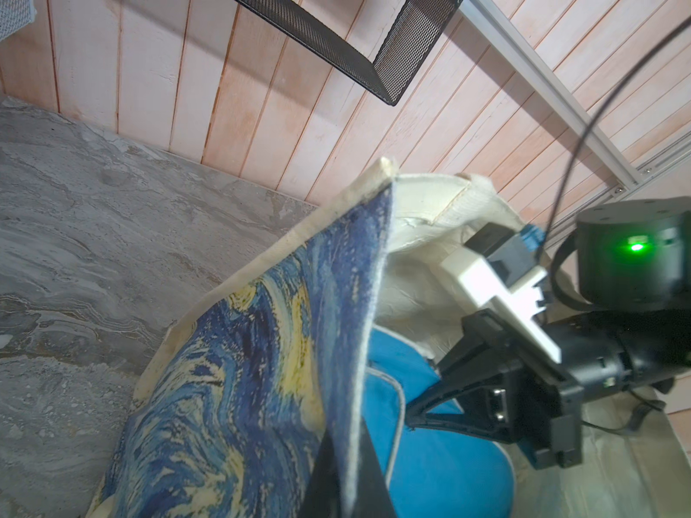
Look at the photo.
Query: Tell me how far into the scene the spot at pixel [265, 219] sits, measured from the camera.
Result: Approximately 486 mm.
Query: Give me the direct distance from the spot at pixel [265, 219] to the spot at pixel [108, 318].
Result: Approximately 249 mm.
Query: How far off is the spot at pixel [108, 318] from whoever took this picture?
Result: Approximately 295 mm.
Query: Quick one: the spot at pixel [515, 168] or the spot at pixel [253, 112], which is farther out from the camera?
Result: The spot at pixel [515, 168].
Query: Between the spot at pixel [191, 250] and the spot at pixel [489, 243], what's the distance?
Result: Approximately 362 mm.
